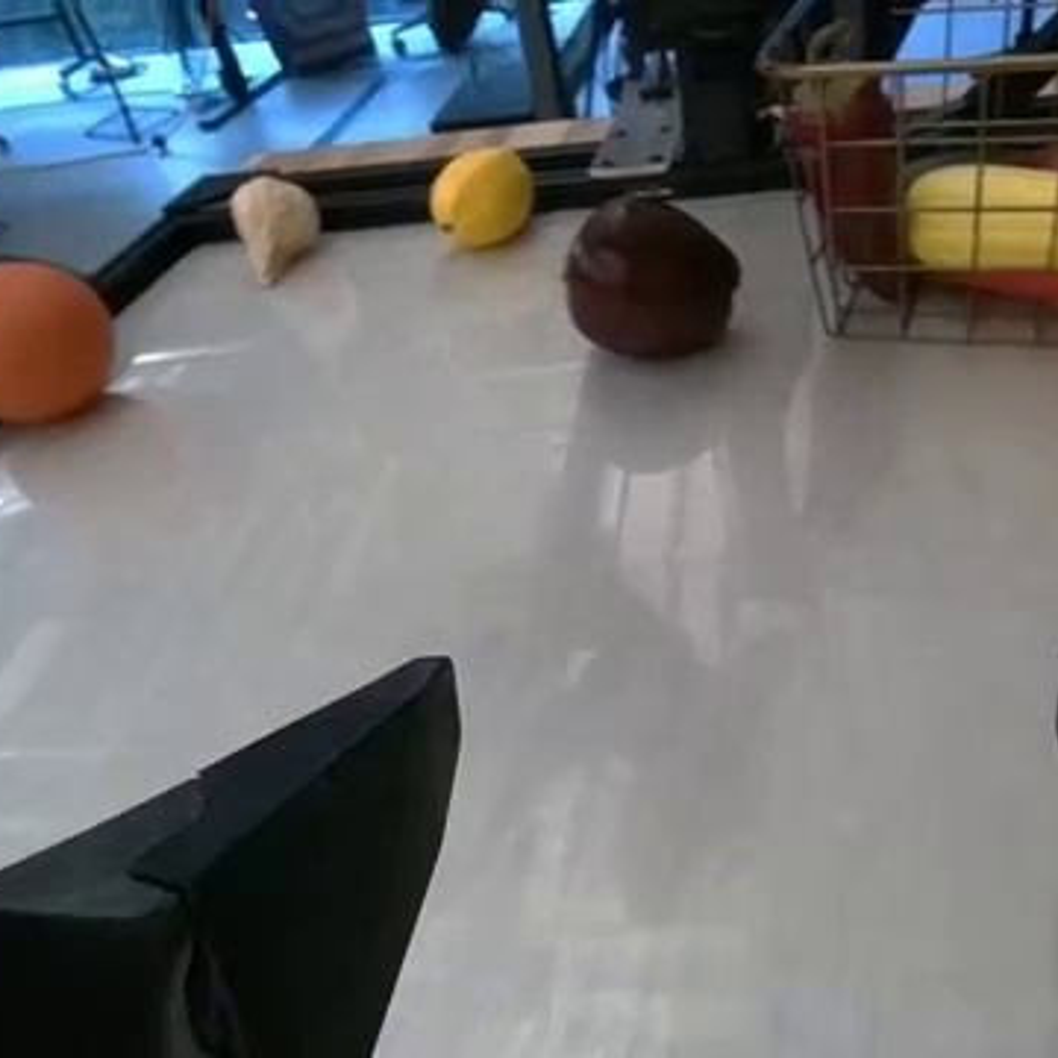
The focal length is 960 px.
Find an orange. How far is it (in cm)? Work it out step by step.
Location: (19, 339)
Edge pixels: (16, 260), (16, 424)
Size in the image = 424 - 260 = 164 px
Physical size ≈ 7.6 cm
Distance = focal length · physical size / size in the image = 960 · 7.6 / 164 = 44.5 cm
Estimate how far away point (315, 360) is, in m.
0.477
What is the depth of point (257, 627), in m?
0.329
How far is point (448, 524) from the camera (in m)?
0.361
